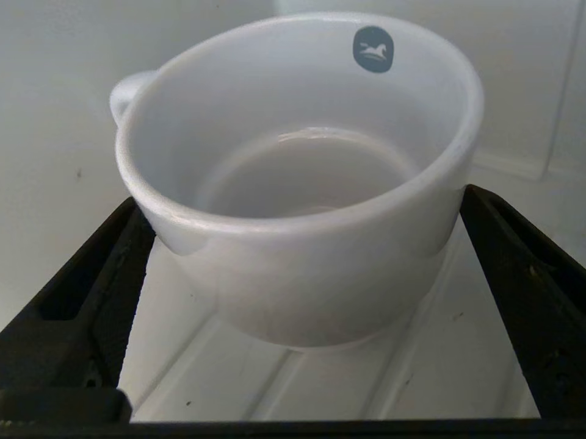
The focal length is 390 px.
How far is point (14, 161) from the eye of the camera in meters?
0.146

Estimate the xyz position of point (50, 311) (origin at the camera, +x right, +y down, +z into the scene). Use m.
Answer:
(-0.048, 0.018, 0.076)

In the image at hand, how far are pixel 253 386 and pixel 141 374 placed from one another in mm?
42

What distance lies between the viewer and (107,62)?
0.166 meters

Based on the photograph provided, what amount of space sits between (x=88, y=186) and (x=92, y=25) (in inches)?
2.67

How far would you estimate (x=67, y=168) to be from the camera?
0.164m

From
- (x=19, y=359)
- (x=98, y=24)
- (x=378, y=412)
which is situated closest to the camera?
(x=19, y=359)

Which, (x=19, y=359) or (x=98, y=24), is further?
(x=98, y=24)

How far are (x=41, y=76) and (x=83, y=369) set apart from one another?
4.94 inches

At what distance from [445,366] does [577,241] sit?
0.069m

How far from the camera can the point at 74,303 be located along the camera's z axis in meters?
0.081

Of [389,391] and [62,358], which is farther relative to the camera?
[389,391]

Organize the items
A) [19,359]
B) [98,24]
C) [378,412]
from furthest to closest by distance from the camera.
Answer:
[98,24] > [378,412] > [19,359]

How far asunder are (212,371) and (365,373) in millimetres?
52

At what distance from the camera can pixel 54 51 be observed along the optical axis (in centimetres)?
14.6

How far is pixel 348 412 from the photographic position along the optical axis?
0.119m

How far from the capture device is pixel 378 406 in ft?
0.388

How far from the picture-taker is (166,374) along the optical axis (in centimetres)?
13.6

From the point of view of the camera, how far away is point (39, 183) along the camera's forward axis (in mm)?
157

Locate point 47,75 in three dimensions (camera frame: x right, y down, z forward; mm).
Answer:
(-95, -55, 147)

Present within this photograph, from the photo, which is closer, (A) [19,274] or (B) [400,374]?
(B) [400,374]

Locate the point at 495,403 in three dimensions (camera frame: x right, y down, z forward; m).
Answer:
(0.057, 0.052, 0.113)
